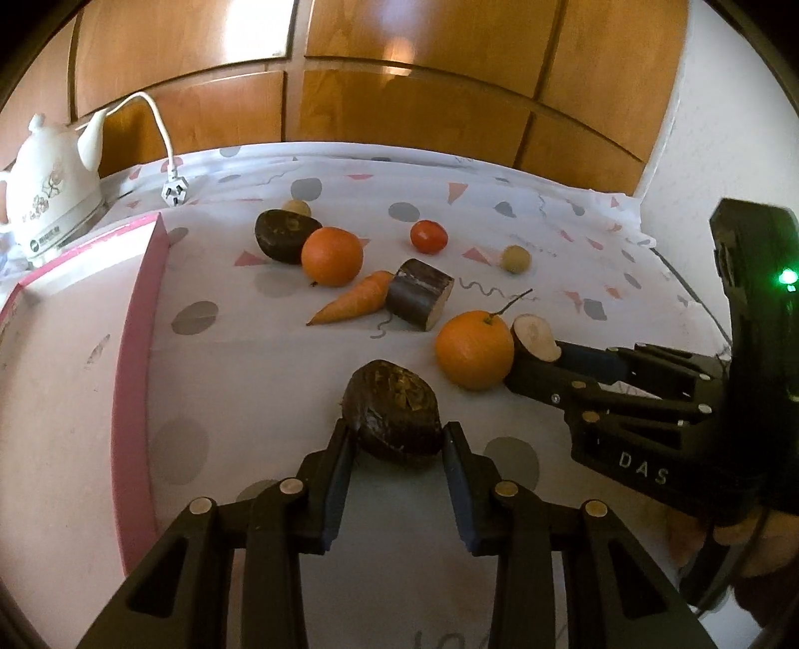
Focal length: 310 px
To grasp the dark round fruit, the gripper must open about 40 millimeters.
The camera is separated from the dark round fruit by 104 millimeters.
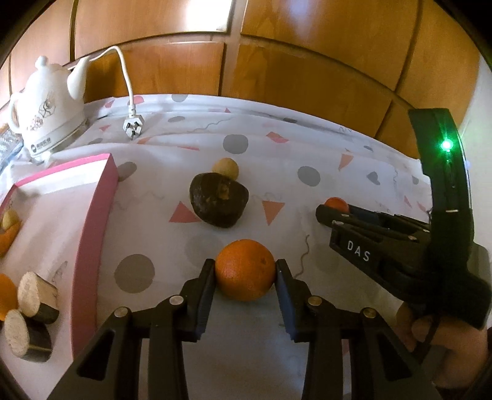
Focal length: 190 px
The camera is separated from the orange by 97 millimeters.
